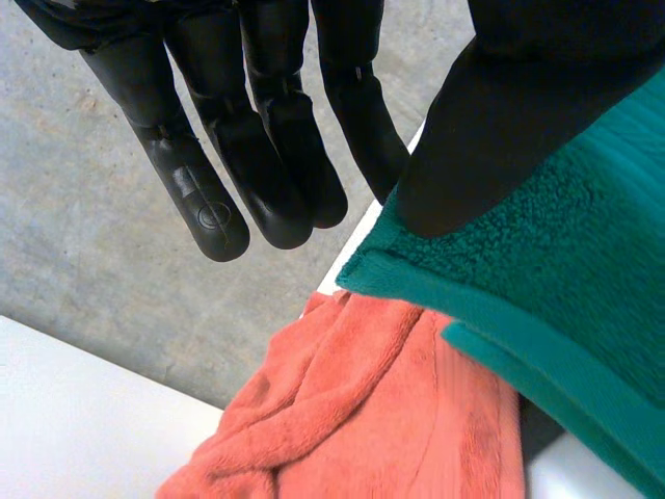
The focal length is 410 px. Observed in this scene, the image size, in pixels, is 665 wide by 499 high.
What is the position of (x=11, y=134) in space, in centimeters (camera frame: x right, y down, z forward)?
(-42.1, -15.5, 52.9)

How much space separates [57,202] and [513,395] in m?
0.605

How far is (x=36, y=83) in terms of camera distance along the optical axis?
523mm

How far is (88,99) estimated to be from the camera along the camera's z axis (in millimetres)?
539

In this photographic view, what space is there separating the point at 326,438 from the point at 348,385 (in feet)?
0.137

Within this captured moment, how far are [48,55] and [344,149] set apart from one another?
40.9 cm

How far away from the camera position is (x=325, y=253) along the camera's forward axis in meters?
0.656

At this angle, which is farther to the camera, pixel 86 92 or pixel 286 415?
pixel 86 92

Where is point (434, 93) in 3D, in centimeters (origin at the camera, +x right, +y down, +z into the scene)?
(15.9, -25.1, 63.8)

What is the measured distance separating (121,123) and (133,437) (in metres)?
0.418

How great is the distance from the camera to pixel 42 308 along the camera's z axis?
1.915 feet

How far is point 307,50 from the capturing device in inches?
22.98

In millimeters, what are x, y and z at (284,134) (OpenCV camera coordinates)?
(-16, -39, 135)

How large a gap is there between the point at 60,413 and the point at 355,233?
460 millimetres

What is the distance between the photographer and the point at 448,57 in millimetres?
629

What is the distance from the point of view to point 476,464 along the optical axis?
21.3cm

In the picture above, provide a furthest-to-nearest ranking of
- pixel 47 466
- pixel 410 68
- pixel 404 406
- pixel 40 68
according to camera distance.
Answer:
pixel 410 68 → pixel 40 68 → pixel 47 466 → pixel 404 406

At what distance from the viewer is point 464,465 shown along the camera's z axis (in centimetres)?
21.8

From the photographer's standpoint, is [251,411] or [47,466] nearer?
[251,411]

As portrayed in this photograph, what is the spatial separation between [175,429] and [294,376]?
0.314 metres

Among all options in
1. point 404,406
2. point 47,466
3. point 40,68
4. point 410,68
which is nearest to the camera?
point 404,406

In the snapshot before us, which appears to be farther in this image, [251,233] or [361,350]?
[251,233]

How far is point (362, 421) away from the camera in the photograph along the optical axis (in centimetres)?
30.0
